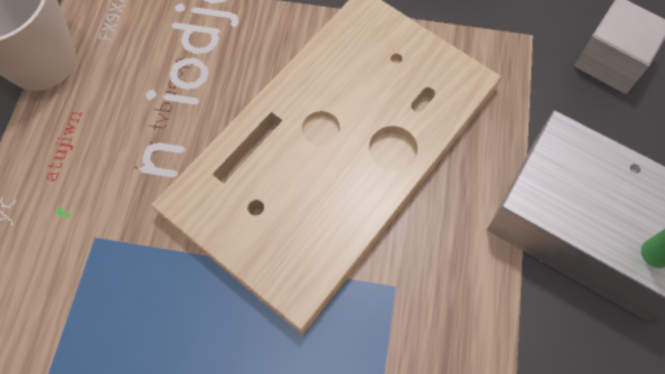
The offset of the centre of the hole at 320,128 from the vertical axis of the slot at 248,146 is 3.4 cm.
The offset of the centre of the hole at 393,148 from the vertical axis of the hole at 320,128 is 3.4 cm.
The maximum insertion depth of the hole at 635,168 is 0.4 cm.
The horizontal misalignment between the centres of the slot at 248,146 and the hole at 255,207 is 2.9 cm.
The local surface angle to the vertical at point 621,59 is 1°.
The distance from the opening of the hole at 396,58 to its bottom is 0.5 cm.
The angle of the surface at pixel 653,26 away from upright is 90°.
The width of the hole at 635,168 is 0.5 cm.
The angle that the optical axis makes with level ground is 69°.
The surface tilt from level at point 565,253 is 90°.
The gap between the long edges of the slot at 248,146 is 0.7 cm.
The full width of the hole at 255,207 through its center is 0.7 cm.
